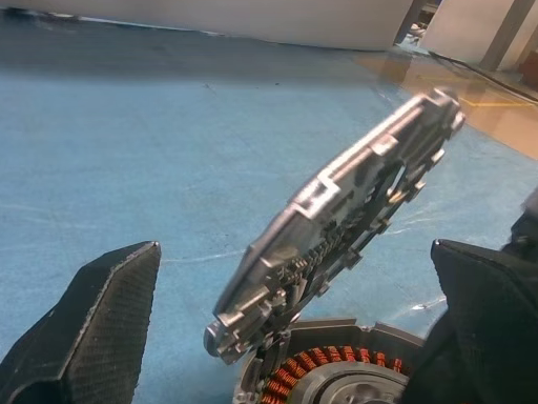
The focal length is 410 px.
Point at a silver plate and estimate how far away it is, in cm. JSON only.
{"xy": [316, 239], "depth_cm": 10.6}
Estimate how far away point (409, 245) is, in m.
0.26
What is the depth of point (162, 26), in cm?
57.1
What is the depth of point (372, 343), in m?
0.16
